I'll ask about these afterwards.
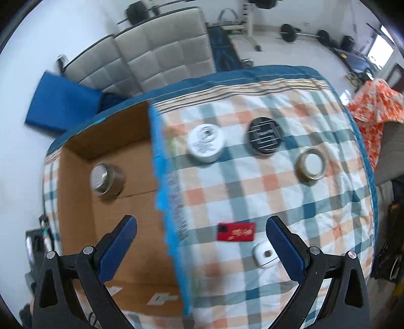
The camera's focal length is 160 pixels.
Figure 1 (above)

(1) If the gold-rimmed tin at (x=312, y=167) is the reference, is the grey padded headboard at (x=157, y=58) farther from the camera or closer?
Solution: Farther
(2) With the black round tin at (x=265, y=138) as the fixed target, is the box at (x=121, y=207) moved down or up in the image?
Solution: Up
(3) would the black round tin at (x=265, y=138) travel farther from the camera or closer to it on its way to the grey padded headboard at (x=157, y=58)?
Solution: Farther
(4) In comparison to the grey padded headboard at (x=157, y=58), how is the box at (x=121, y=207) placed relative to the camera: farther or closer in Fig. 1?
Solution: Closer
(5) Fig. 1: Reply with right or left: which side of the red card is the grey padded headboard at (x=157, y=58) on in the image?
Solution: Left
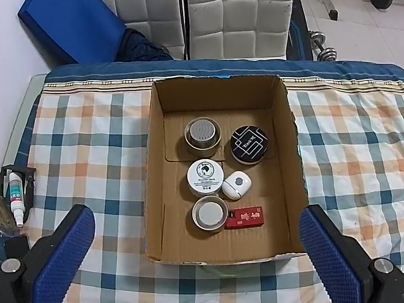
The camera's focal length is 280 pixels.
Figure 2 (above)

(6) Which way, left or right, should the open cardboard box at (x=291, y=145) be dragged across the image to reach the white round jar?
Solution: Left
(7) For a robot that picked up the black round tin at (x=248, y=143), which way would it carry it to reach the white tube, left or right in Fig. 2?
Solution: Left
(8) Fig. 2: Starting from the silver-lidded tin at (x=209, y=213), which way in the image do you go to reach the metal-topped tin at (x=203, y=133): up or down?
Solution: Up
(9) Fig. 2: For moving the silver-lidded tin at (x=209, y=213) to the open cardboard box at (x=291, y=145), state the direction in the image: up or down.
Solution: Up
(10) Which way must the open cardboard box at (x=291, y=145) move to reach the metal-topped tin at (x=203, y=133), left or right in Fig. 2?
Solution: Left
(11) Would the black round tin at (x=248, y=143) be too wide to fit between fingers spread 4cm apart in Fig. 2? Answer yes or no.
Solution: Yes
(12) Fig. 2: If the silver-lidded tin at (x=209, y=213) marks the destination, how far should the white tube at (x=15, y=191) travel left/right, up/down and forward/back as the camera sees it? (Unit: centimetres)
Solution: 43.0cm to the right, 1.0cm down, 3.9cm back
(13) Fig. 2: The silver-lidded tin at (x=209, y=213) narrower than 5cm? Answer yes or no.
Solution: No
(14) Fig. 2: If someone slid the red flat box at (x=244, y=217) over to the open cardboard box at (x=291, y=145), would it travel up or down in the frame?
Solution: Up
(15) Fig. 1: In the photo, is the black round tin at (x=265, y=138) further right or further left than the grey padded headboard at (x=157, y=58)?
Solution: Right
